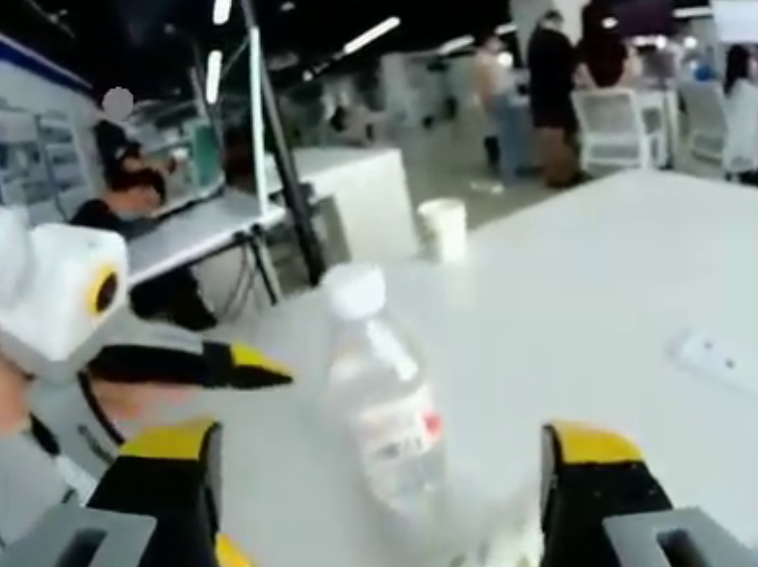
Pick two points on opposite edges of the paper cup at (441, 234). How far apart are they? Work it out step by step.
Real size ~ 9.5 cm
Opposite edges: (441, 199), (441, 261)
Apparent size = 261 - 199 = 62 px
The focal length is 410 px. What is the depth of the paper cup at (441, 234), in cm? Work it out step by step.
Distance from the camera = focal length * real size / apparent size = 410 * 9.5 / 62 = 62.8 cm
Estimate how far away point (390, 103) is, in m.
4.54
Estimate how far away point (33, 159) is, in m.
2.32
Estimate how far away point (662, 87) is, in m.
2.45
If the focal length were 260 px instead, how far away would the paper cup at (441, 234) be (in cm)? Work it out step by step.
Distance from the camera = focal length * real size / apparent size = 260 * 9.5 / 62 = 39.8 cm
